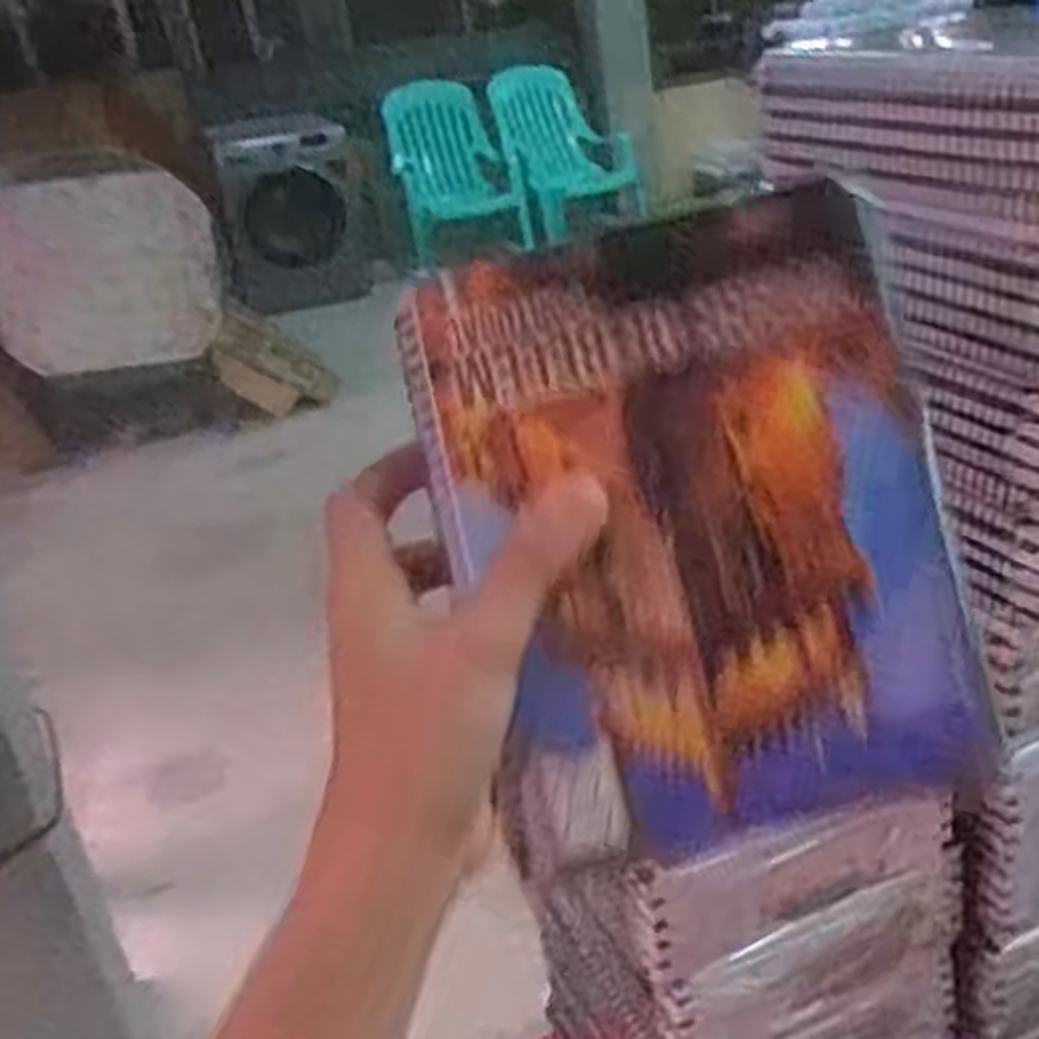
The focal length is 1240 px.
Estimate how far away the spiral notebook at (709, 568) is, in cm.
39.8
